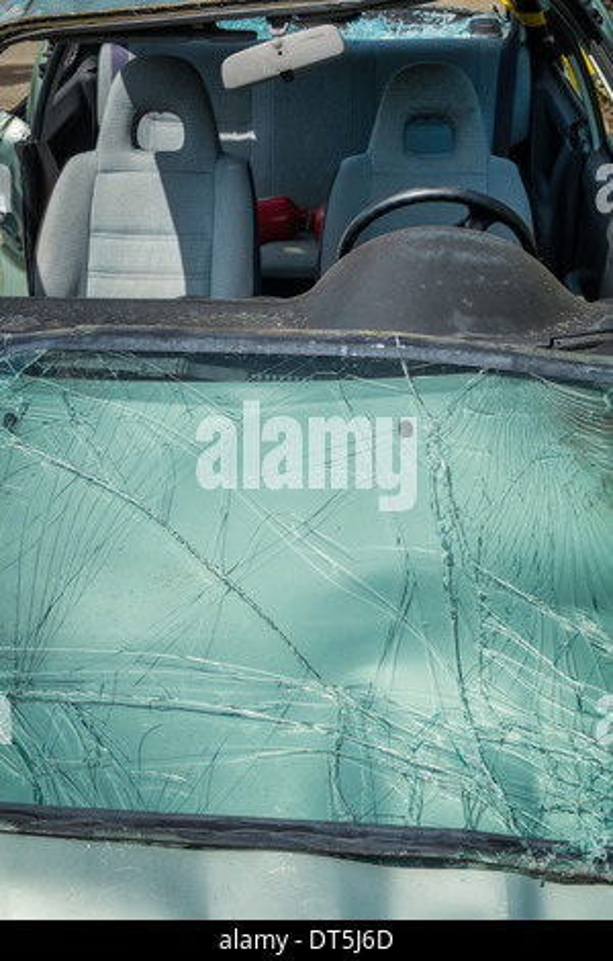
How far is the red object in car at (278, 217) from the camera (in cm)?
488.3
